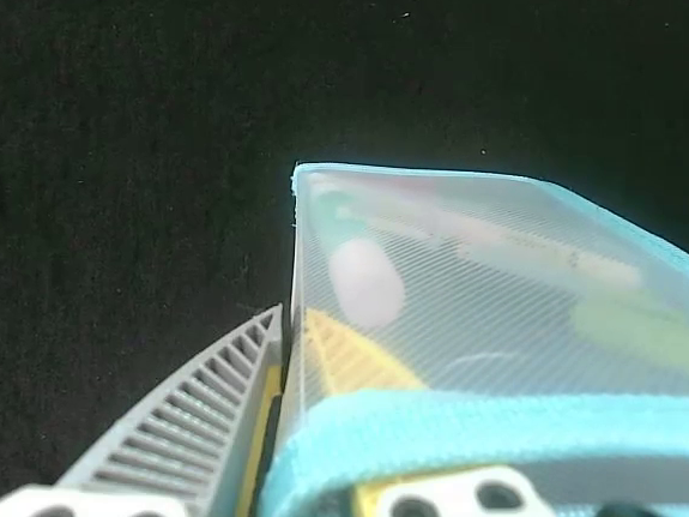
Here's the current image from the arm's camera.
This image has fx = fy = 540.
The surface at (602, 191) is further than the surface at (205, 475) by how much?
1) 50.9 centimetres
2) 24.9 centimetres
2
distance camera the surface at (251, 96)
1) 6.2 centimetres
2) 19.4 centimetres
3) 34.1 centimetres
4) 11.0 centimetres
3
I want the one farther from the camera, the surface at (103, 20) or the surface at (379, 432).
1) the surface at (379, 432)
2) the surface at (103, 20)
2
